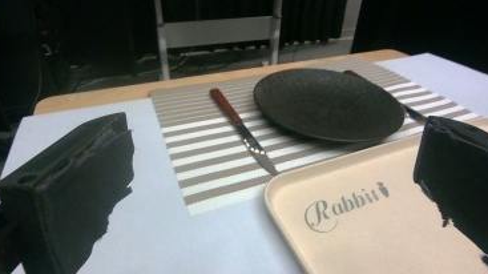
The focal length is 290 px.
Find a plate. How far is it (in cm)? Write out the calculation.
Position in the image: (327, 104)
Edge pixels: (255, 93), (403, 117)
Span in the image = √((403 − 255)² + (117 − 93)²) = 150 px
True span ≈ 20.1 cm
Distance from the camera = focal length × true span ÷ span in the image = 290 × 20.1 ÷ 150 = 38.9 cm
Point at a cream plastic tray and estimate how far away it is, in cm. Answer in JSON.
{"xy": [354, 214], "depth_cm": 26.4}
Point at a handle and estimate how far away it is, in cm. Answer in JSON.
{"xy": [217, 96], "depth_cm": 43.6}
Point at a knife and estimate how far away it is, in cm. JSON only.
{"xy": [257, 150], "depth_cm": 33.9}
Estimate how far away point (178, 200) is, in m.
0.274
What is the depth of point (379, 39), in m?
1.570
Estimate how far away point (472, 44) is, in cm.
105.6
